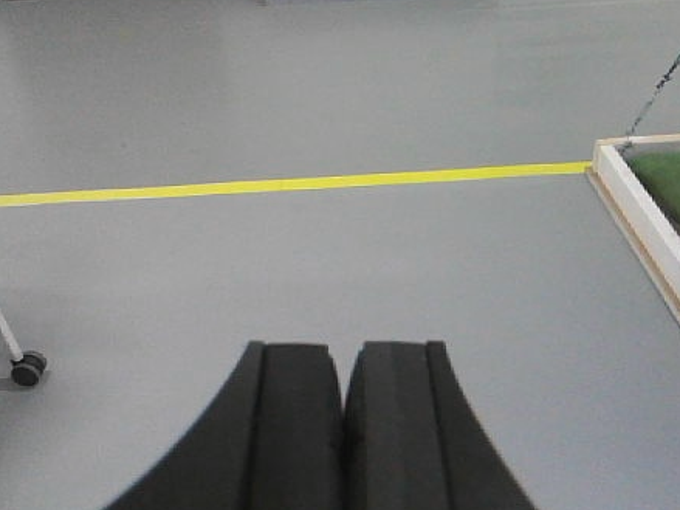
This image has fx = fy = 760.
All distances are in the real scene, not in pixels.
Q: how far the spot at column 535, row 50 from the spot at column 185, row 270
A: approximately 1.51 metres
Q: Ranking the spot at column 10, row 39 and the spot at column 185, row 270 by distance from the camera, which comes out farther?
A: the spot at column 10, row 39
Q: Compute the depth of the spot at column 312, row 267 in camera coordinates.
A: approximately 1.65 metres
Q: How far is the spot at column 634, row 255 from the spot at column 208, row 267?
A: approximately 0.90 metres
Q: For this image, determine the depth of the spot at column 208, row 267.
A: approximately 1.67 metres
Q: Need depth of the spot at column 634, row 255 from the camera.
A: approximately 1.60 metres
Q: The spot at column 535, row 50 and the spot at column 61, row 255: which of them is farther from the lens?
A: the spot at column 535, row 50
